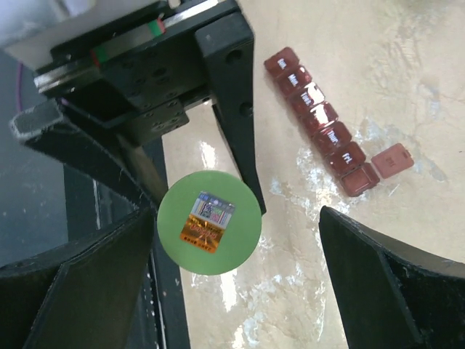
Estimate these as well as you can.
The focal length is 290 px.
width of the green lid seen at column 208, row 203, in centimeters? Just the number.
4.9
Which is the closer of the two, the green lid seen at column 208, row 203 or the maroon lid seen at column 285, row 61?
green lid
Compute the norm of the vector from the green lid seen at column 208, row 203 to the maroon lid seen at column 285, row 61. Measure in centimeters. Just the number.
27.7
